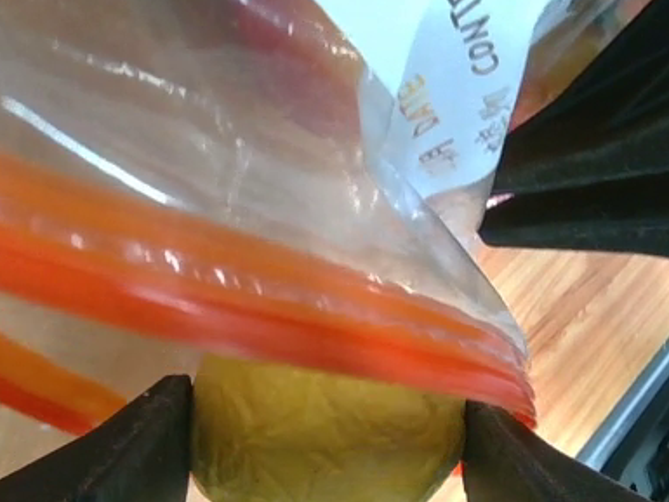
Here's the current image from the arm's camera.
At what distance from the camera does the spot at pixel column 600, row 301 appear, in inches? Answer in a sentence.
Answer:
The camera is separated from the spot at pixel column 600, row 301 by 12.1 in.
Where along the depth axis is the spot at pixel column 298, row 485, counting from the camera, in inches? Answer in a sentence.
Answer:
The spot at pixel column 298, row 485 appears at a camera distance of 4.7 in.
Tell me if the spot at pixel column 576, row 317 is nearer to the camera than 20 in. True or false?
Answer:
true
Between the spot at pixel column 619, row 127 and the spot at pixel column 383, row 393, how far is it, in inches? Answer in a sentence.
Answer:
The distance separating the spot at pixel column 383, row 393 and the spot at pixel column 619, row 127 is roughly 2.7 in.
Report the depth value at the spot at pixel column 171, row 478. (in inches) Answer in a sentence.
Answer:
The depth of the spot at pixel column 171, row 478 is 4.4 in.
